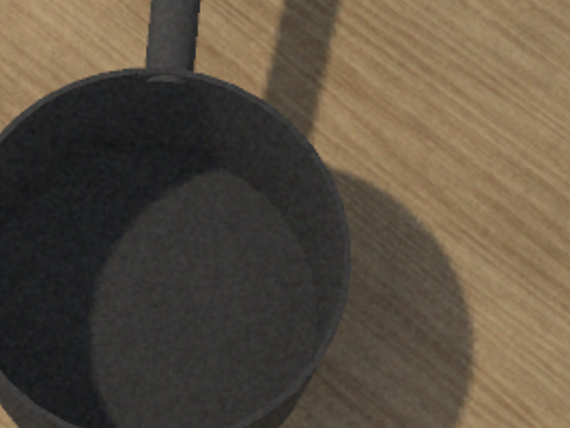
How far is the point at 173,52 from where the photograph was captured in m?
0.83

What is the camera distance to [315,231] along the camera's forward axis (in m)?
0.87

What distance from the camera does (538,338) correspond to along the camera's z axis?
35.51 inches

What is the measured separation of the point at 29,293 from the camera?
884mm

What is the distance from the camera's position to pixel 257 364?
34.73 inches
